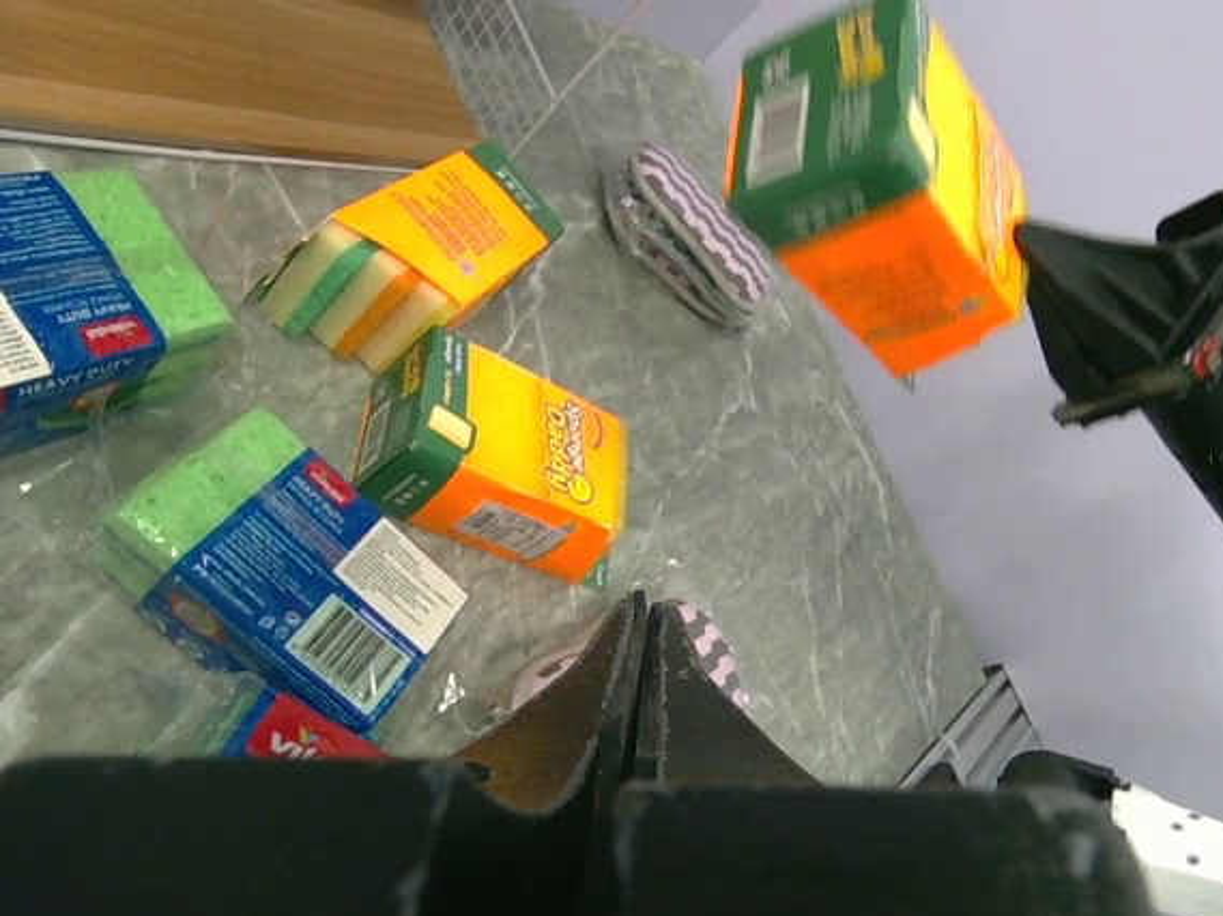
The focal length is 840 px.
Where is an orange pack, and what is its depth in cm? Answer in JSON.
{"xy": [871, 170], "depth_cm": 27.0}
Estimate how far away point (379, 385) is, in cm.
42.7
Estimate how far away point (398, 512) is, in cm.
41.2
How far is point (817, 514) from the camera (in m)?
0.713
